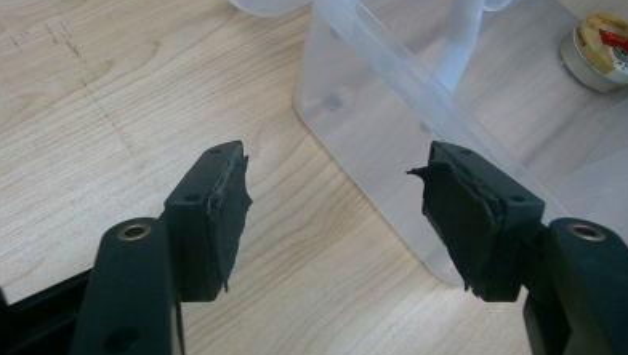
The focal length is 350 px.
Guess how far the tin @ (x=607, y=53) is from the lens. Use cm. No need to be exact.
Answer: 28 cm
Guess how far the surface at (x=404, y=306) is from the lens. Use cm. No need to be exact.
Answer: 20 cm
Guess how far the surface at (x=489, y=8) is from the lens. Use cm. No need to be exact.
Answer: 32 cm
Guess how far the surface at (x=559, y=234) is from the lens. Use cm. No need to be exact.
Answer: 7 cm
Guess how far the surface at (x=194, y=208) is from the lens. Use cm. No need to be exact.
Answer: 7 cm
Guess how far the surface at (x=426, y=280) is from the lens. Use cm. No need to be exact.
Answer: 21 cm
